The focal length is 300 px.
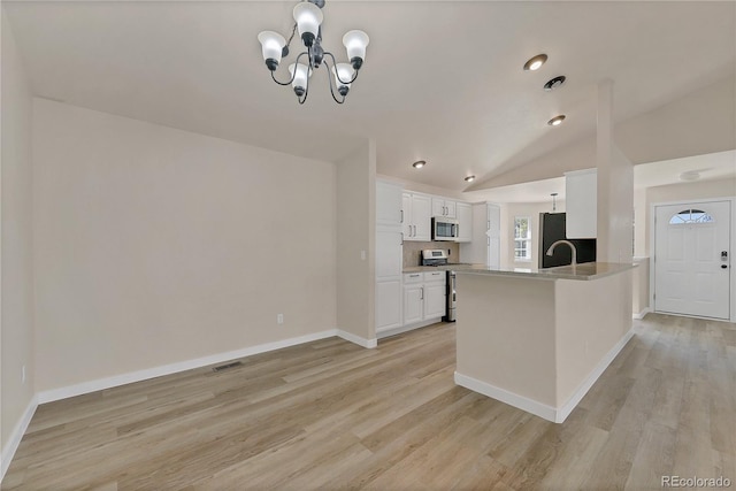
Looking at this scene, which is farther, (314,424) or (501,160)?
(501,160)

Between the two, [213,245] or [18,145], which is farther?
[213,245]

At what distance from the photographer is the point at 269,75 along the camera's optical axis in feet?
8.65

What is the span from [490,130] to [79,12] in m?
4.25

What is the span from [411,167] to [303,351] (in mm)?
3241

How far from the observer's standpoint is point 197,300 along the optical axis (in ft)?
10.4

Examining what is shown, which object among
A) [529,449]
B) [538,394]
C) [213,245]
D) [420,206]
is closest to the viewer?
[529,449]

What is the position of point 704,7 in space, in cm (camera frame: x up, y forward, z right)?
(211, 263, 298)

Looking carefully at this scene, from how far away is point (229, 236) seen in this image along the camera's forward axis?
3.39m

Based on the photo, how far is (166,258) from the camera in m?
3.01

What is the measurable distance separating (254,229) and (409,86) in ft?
7.74

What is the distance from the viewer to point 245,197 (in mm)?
3516

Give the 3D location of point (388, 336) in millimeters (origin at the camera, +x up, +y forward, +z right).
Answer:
(-1310, 4281, 290)

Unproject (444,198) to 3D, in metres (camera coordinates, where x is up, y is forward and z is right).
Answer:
(0.86, 5.42, 1.40)

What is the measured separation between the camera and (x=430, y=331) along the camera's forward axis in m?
4.50

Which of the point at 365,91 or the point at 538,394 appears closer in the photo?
the point at 538,394

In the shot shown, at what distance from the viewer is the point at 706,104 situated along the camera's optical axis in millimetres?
3896

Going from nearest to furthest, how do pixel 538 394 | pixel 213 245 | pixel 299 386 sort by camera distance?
1. pixel 538 394
2. pixel 299 386
3. pixel 213 245

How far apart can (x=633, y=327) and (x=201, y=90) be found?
21.6 feet

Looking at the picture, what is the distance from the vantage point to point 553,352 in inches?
84.4

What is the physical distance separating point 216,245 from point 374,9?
106 inches

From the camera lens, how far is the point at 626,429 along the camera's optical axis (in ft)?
6.75

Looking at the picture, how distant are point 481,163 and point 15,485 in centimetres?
589
